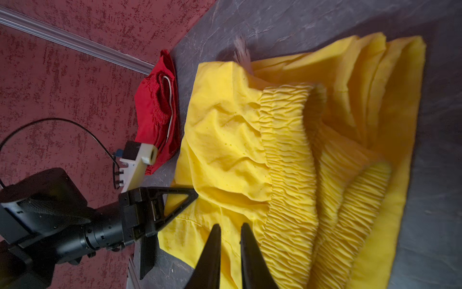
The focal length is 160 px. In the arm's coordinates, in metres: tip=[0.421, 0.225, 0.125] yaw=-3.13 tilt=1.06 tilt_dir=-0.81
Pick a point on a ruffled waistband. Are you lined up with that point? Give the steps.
Ruffled waistband: at (287, 150)
Spot straight below the gripper: (276, 219)
Gap right in the picture: about 0.018 m
Gap up in the picture: about 0.048 m
Picture right, in the arm's axes = (cos(yaw), sin(yaw)) = (cos(-3.13), sin(-3.13)) = (-1.000, -0.012)
Picture up, in the arm's axes = (-sin(yaw), cos(yaw)) = (0.012, -1.000)
Move = gap right * picture right + gap up * picture up = 0.018 * (-1.000, -0.012) + 0.048 * (0.012, -1.000) = (-0.017, -0.048) m
Target = tip + move = (0.421, 0.225) + (-0.017, -0.048) = (0.404, 0.177) m
Length of the move = sqrt((-0.017)^2 + (-0.048)^2) = 0.051 m
Lined up (within 0.02 m)? 0.051 >= 0.02, so no
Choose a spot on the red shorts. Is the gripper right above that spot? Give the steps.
Red shorts: at (156, 112)
Spot straight below the gripper: (276, 219)
Gap right in the picture: about -0.350 m
Gap up in the picture: about 0.192 m
Picture right, in the arm's axes = (cos(yaw), sin(yaw)) = (cos(-3.13), sin(-3.13)) = (-1.000, -0.012)
Picture up, in the arm's axes = (-sin(yaw), cos(yaw)) = (0.012, -1.000)
Move = gap right * picture right + gap up * picture up = -0.350 * (-1.000, -0.012) + 0.192 * (0.012, -1.000) = (0.352, -0.188) m
Target = tip + move = (0.421, 0.225) + (0.352, -0.188) = (0.773, 0.037) m
Length of the move = sqrt(0.352^2 + (-0.188)^2) = 0.399 m
Lined up (within 0.02 m)? 0.399 >= 0.02, so no
